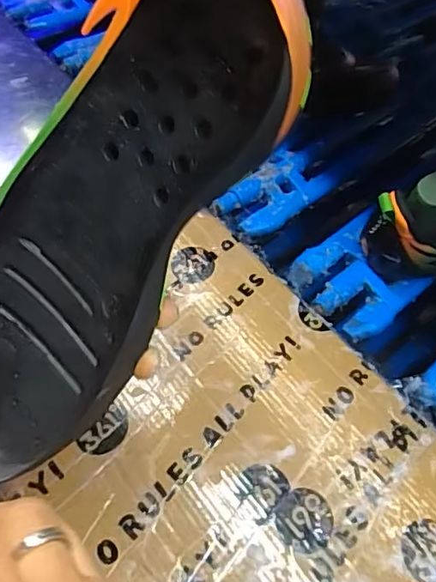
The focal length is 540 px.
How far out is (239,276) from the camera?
432 millimetres

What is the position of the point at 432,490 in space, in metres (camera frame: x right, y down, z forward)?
(0.135, 0.122, 0.354)

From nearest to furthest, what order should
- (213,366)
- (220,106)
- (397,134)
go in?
(220,106), (213,366), (397,134)

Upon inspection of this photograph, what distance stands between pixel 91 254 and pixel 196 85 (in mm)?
92

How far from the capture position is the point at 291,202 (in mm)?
536

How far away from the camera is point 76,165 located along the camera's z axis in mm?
239

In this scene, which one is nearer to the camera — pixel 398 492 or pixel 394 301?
pixel 398 492

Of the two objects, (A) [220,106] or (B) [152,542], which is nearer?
(A) [220,106]

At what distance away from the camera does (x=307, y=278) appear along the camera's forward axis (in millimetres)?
497

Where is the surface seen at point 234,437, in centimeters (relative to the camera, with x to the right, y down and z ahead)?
(1.2, 9.1, 36.9)

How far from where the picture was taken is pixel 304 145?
572 millimetres

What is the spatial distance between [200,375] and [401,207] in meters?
0.196

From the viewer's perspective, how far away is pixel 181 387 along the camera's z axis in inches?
15.23

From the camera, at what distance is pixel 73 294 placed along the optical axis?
26.1 centimetres

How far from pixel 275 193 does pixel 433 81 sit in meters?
0.301

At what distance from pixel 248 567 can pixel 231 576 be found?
0.034 feet

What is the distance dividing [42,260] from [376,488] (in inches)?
9.64

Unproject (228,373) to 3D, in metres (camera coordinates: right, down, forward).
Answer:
(0.009, 0.055, 0.392)

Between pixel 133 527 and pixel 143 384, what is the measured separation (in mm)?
86

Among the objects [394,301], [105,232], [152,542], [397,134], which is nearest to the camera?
[105,232]

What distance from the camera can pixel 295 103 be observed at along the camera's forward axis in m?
0.197

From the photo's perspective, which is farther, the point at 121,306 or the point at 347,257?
the point at 347,257

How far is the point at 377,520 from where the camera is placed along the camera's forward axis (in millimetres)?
344
